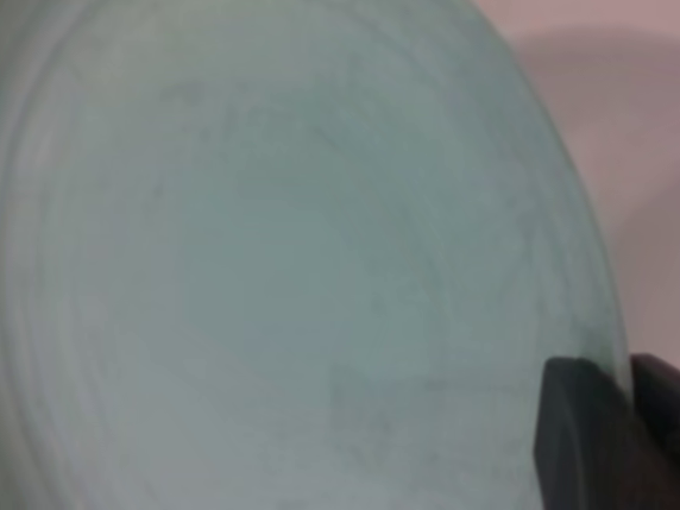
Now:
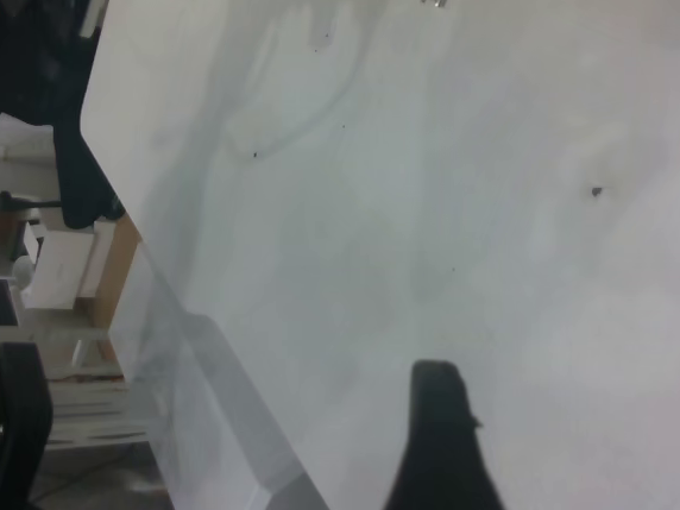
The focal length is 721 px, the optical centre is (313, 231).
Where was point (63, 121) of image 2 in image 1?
out of view
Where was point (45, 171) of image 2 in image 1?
out of view
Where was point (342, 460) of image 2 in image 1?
out of view
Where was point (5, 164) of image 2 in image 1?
out of view
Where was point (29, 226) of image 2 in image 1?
out of view
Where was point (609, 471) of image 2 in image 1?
out of view
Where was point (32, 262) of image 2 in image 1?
out of view
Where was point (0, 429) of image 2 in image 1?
out of view
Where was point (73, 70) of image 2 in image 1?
out of view
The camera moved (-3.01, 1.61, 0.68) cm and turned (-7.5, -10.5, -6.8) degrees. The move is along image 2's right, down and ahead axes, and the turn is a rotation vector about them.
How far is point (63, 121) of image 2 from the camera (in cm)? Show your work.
Match in image 1: out of view, so can't triangulate
Depth by eye: about 189.6 cm
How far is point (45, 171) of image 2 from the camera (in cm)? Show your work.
Match in image 1: out of view, so can't triangulate
Depth by eye: about 309.1 cm
